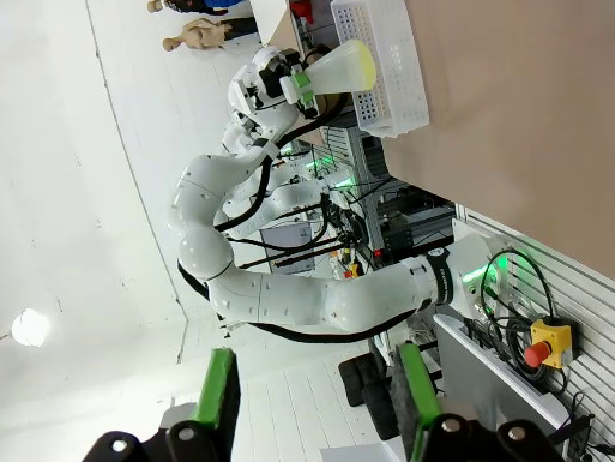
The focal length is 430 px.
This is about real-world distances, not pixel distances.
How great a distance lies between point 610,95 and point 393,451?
139.5 cm

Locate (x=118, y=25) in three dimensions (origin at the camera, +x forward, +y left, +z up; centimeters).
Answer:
(376.3, 188.4, 208.9)

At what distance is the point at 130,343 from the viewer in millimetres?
4929

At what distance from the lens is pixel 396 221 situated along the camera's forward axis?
229.2 cm

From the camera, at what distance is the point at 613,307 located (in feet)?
1.85

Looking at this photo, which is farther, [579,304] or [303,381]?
[303,381]

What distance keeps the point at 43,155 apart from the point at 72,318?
1.94 meters

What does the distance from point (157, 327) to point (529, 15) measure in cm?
518.4

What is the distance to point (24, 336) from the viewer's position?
3957 mm

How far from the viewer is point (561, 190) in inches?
18.00

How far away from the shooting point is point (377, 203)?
209.0cm

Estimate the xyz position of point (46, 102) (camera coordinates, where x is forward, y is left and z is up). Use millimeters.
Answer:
(3778, 2666, 1353)

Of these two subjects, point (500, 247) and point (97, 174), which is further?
point (97, 174)

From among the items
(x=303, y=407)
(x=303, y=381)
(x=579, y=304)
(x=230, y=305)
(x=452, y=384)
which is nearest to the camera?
(x=579, y=304)

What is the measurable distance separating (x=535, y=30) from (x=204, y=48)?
419.3cm

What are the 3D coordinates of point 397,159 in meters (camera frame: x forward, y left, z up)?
(0.981, -0.207, 0.166)

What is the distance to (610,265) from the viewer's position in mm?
398

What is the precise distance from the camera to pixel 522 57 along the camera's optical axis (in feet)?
1.48

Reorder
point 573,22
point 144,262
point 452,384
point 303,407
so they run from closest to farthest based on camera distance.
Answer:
point 573,22 < point 452,384 < point 303,407 < point 144,262

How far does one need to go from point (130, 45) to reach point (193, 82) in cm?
78.0

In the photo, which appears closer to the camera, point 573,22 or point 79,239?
point 573,22

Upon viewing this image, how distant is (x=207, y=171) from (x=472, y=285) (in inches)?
24.40

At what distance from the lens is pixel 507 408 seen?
2.862 feet
